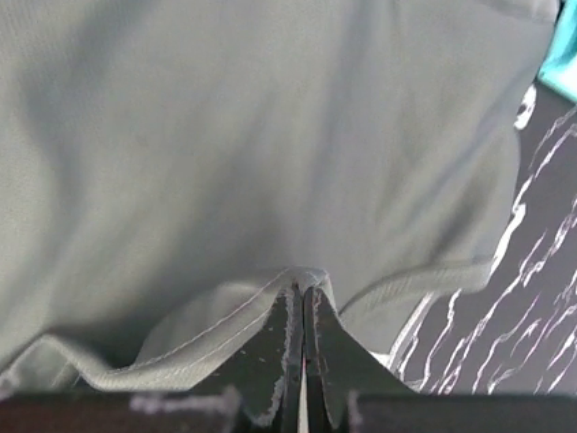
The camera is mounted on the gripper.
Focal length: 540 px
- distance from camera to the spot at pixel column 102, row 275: 7.3 in
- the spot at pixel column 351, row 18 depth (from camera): 7.4 in
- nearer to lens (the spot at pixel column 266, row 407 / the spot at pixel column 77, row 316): The spot at pixel column 266, row 407
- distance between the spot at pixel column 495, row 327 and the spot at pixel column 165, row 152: 9.3 in
